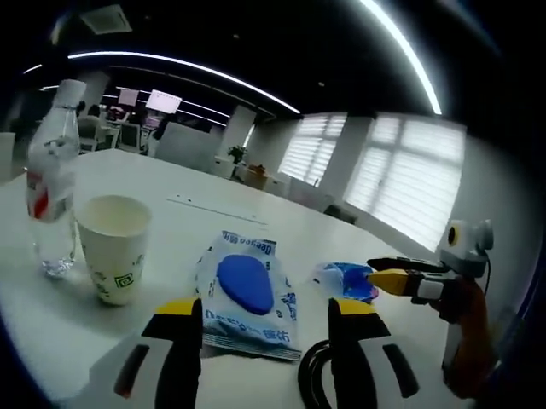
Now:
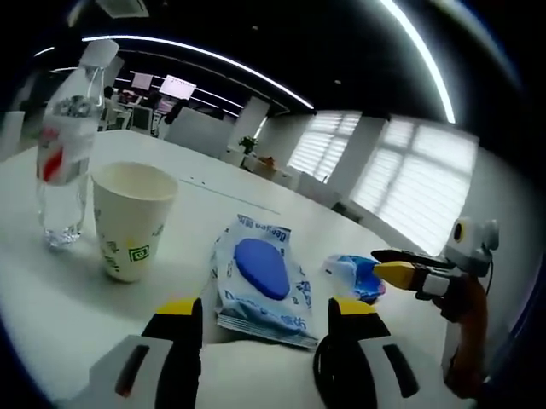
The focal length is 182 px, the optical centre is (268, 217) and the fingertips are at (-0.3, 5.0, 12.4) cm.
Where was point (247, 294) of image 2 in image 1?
[229, 311]
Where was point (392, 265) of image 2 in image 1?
[385, 273]
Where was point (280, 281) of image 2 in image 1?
[263, 295]
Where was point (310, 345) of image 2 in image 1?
[294, 357]
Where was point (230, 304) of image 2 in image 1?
[209, 323]
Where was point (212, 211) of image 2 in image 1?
[197, 230]
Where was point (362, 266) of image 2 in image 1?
[349, 273]
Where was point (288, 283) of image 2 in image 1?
[273, 296]
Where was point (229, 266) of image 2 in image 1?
[211, 285]
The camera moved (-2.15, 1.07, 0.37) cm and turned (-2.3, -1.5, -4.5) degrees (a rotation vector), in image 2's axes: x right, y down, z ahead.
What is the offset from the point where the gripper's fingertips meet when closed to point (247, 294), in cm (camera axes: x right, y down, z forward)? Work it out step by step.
In image 1: (229, 311)
Lens distortion: too large to triangulate
Depth by eye ≈ 15.8 cm
Right of the camera ≈ -2.0 cm
Down from the camera ≈ 7.2 cm
From the fingertips = (right, down, depth) − fingertips = (-2.0, 7.2, 15.8) − (-0.3, 5.0, 12.4) = (-1.7, 2.2, 3.4) cm
Between the fingers? no
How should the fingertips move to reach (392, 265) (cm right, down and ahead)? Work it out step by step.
In image 1: (385, 273)
Lens distortion: too large to triangulate
Depth by eye ≈ 15.3 cm
Right of the camera ≈ 12.9 cm
Down from the camera ≈ 5.1 cm
From the fingertips = (right, down, depth) − fingertips = (12.9, 5.1, 15.3) − (-0.3, 5.0, 12.4) = (13.2, 0.1, 2.9) cm
Between the fingers? no
